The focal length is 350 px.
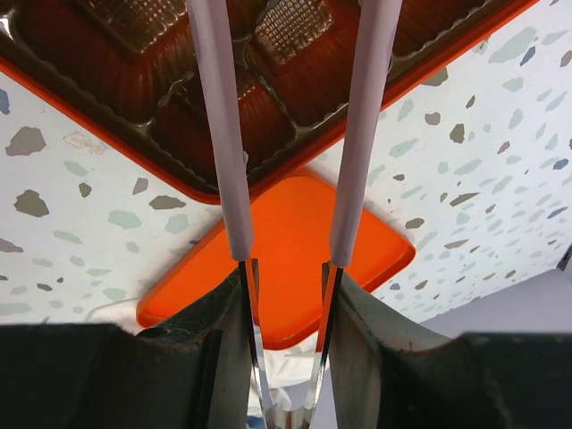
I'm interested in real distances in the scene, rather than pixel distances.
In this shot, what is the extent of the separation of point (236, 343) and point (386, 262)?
0.271 meters

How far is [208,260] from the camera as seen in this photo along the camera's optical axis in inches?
10.09

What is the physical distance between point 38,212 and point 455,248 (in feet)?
1.154

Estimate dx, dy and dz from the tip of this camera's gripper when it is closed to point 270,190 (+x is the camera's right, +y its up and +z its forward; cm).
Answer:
(-1.3, 3.6, 7.3)

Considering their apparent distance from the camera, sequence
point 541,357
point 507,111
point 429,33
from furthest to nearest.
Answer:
point 507,111
point 429,33
point 541,357

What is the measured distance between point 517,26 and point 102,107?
20.9 centimetres

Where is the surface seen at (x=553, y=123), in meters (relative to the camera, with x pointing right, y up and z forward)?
(0.193, 0.071, 0.257)

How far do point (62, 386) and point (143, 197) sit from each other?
18.9 cm

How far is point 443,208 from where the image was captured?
0.300 meters

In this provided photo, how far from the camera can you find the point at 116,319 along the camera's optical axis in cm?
28.0

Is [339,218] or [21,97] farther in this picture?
[21,97]

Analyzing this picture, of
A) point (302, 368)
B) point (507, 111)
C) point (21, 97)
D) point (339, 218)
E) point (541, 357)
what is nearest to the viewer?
point (541, 357)

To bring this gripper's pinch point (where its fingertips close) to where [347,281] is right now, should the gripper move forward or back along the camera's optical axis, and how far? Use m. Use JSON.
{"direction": "back", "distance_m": 0.040}

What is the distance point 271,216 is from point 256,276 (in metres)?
0.115

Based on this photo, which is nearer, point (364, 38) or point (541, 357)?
point (541, 357)

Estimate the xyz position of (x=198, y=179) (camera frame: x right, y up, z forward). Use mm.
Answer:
(-37, 16, 139)

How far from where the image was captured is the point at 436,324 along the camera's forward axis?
1.690 feet

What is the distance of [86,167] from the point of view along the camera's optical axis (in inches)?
7.07

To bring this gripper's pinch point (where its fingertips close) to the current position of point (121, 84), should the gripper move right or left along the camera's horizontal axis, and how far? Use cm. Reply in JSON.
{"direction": "left", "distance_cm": 5.9}

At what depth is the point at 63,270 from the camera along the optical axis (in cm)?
22.9

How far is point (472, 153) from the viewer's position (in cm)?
25.6

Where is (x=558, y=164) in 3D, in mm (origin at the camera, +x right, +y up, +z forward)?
(228, 48, 298)

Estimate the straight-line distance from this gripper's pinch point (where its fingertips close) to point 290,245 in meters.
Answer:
0.123

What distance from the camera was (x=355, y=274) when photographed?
13.24 inches

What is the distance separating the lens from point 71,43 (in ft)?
0.359

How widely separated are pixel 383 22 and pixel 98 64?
99 millimetres

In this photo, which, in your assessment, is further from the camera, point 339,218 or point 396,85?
point 396,85
